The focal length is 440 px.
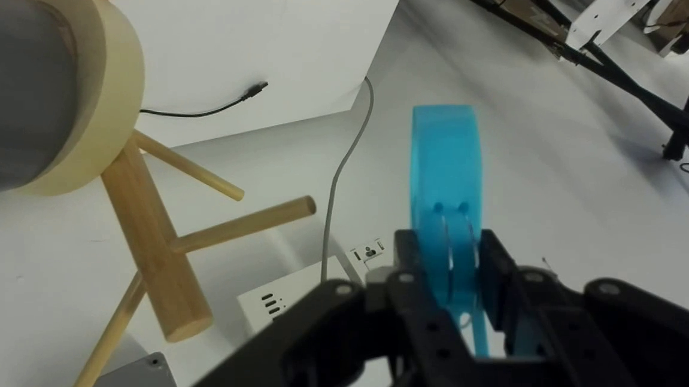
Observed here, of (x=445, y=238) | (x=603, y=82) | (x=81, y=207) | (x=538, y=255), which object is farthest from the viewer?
(x=603, y=82)

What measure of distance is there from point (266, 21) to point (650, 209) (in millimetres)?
1000

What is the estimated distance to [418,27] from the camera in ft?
3.87

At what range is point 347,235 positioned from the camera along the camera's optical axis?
709 millimetres

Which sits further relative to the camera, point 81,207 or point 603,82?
point 603,82

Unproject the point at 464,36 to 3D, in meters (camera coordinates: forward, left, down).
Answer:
(1.232, -0.339, -0.441)

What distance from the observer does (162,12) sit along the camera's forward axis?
0.46m

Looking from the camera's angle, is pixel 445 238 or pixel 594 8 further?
pixel 594 8

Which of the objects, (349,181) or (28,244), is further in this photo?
(349,181)

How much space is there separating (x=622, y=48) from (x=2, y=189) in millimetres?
1897

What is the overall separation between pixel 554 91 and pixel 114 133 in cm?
123.8

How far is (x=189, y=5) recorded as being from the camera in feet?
1.54

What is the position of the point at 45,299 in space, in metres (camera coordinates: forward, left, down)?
(0.519, 0.344, 0.123)

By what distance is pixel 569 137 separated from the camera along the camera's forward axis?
43.61 inches

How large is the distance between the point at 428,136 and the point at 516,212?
78.4 centimetres

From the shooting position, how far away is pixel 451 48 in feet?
3.85

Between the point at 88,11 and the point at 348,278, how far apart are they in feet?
1.42

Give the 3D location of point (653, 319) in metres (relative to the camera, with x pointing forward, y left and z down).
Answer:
(0.103, -0.075, 0.031)

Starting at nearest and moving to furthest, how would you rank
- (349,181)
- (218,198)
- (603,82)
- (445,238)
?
(445,238), (218,198), (349,181), (603,82)

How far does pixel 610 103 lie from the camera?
1.28 meters

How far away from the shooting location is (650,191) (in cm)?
108.0

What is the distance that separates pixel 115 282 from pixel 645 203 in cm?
113.3

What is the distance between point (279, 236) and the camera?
2.181 feet
